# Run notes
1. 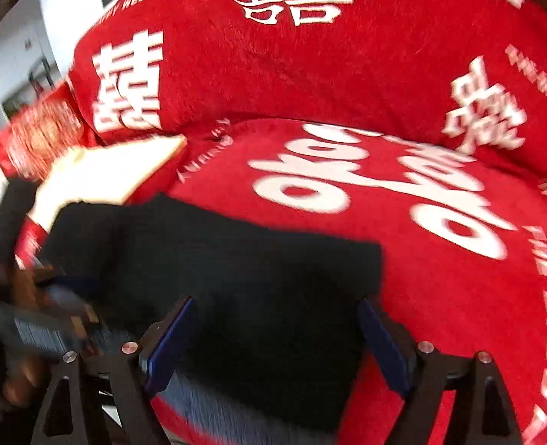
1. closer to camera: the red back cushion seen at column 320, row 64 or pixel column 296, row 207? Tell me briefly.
The nearer one is pixel column 296, row 207.
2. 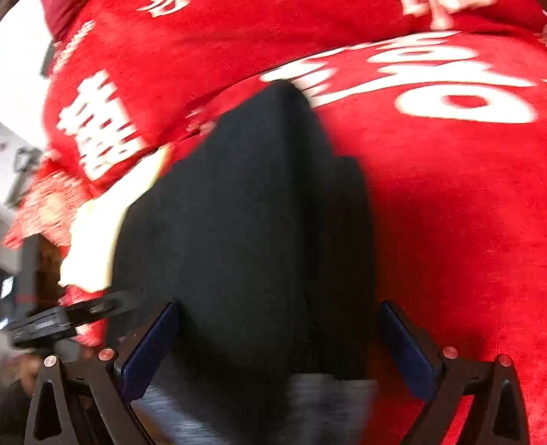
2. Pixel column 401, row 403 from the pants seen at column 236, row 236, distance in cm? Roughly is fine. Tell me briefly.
That's roughly 12 centimeters.
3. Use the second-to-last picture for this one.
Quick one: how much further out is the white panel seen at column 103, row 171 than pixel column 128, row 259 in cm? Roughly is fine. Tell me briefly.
By about 25 centimeters.
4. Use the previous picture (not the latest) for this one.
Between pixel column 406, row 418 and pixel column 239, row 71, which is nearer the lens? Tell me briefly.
That would be pixel column 406, row 418.
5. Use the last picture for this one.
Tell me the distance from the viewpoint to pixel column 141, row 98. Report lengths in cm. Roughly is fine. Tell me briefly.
I'd estimate 43 centimeters.
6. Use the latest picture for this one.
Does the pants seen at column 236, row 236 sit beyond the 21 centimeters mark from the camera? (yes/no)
no
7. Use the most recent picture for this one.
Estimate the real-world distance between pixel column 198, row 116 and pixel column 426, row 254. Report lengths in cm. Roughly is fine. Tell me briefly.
roughly 50 centimeters
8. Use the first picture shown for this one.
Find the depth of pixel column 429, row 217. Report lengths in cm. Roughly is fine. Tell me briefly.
22 centimeters or so.
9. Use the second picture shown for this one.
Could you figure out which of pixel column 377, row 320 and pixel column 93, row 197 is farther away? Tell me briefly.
That would be pixel column 93, row 197.
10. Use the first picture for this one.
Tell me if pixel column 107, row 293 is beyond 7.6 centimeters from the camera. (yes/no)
yes
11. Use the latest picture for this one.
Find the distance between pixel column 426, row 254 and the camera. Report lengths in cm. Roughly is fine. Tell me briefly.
Its depth is about 9 centimeters.
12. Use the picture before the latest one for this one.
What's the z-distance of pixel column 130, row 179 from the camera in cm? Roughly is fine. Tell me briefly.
Approximately 41 centimeters.
